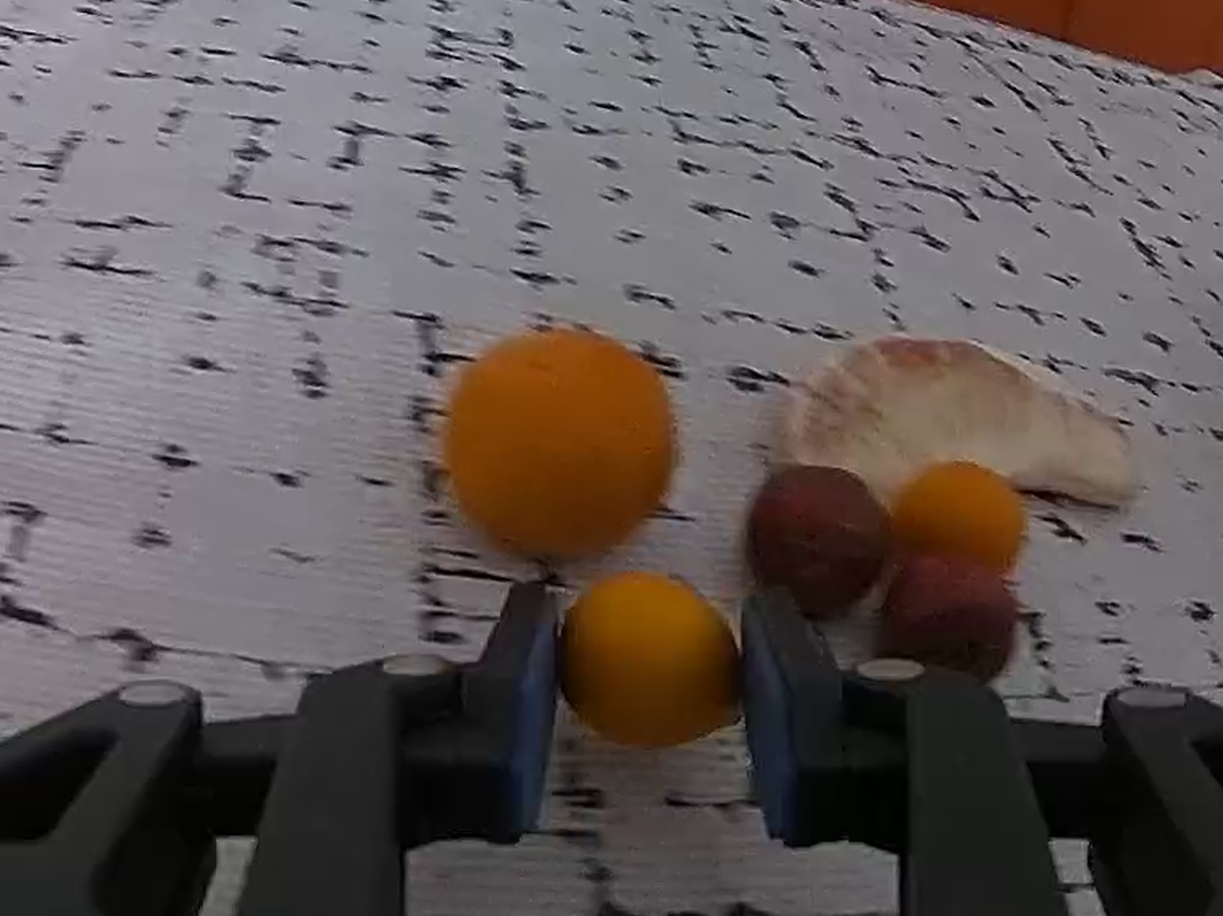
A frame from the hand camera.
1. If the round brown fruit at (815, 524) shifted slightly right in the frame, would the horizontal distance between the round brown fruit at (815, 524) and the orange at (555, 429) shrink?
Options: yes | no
no
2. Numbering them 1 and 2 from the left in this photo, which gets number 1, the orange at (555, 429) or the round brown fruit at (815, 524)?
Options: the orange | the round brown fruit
the orange
